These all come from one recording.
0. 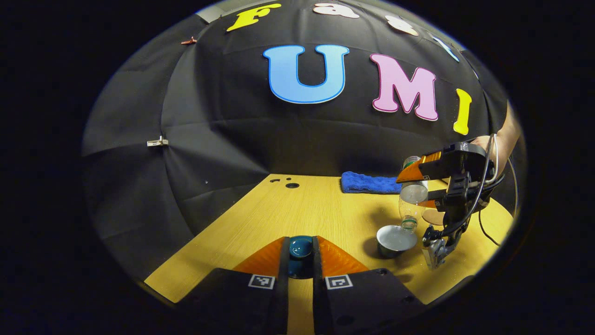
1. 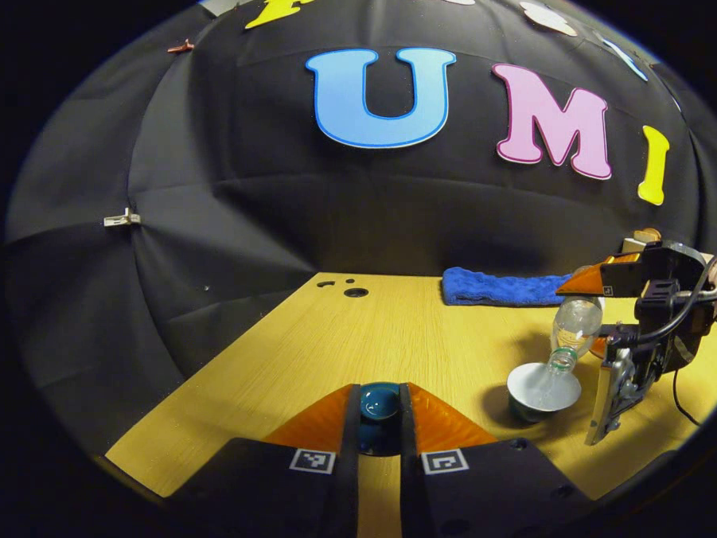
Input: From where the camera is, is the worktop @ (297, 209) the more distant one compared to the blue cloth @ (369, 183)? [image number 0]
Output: No.
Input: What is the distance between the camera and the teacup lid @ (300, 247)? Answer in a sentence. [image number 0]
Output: In camera coordinates, the teacup lid @ (300, 247) has a depth of 0.124 metres.
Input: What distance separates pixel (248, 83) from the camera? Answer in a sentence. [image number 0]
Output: The depth of pixel (248, 83) is 0.483 metres.
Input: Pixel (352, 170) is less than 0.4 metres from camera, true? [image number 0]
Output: No.
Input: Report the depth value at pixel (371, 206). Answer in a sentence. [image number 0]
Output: The scene depth at pixel (371, 206) is 0.395 metres.
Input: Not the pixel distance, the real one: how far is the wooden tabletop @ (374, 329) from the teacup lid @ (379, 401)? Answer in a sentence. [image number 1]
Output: The wooden tabletop @ (374, 329) and the teacup lid @ (379, 401) sit about 0.275 metres from each other.
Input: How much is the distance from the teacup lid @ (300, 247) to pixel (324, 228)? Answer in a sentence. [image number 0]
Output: The vector from the teacup lid @ (300, 247) to pixel (324, 228) has a length of 0.207 metres.
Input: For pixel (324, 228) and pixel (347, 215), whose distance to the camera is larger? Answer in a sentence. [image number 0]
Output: Of pixel (324, 228) and pixel (347, 215), the more distant from the viewpoint is pixel (347, 215).
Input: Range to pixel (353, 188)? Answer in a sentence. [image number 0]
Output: Along the camera's viewing axis, pixel (353, 188) is 0.507 metres out.
